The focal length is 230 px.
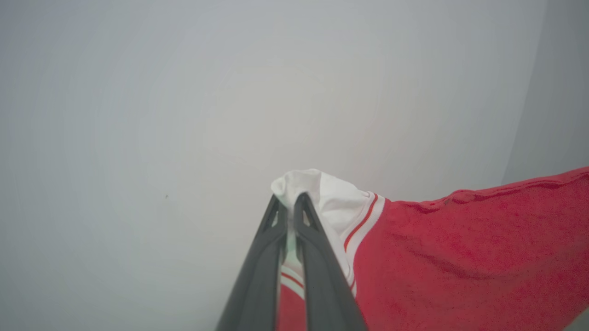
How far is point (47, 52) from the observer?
0.258 m
